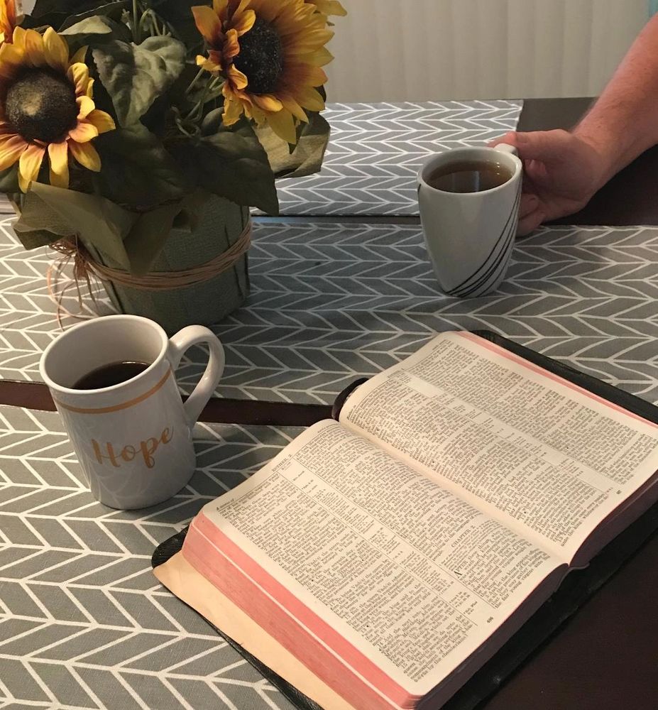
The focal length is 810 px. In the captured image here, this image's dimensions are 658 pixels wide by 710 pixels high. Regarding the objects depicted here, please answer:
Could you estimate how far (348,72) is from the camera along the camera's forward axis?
1.98 metres

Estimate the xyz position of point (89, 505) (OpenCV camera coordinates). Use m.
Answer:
(-0.19, 0.12, 0.66)

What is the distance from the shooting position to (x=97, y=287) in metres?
0.91

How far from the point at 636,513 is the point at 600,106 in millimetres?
648

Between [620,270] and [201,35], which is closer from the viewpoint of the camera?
[201,35]

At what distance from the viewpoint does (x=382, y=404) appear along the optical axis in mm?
689

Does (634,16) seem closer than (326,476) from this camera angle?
No

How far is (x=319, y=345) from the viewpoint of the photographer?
809 mm

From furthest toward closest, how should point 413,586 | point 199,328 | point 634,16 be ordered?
point 634,16
point 199,328
point 413,586

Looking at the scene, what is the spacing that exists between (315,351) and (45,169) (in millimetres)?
312

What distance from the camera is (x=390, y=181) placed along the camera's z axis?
1.05 m

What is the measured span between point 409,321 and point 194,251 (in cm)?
22

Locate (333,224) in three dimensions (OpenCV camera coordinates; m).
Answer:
(0.01, -0.16, 0.99)

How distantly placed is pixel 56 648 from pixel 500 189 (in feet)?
1.79

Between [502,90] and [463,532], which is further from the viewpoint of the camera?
[502,90]

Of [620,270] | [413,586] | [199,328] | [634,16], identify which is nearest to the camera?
[413,586]

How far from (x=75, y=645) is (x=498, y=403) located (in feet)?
1.22

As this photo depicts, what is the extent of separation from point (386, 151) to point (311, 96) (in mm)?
496

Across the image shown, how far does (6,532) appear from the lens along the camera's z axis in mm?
650

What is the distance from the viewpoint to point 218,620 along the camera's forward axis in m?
0.56

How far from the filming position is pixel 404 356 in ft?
2.55

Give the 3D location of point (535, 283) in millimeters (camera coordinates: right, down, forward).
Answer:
(215, -74, 849)

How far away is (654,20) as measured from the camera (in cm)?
115
